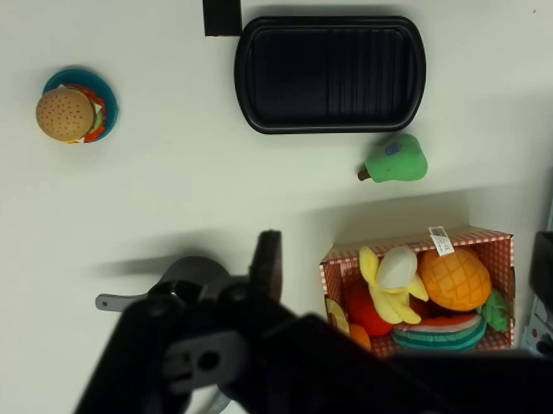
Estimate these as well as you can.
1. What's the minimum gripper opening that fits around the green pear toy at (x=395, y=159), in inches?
The green pear toy at (x=395, y=159): about 3.3 inches.
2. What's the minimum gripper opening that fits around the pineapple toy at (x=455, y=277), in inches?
The pineapple toy at (x=455, y=277): about 3.5 inches.
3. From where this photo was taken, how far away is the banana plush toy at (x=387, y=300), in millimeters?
It's 614 millimeters away.
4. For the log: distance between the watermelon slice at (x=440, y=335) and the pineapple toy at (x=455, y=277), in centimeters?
It's about 9.4 centimeters.
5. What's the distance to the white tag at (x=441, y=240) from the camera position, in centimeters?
Its depth is about 61.4 centimeters.
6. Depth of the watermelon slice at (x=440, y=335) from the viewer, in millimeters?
Somewhere near 648 millimeters.
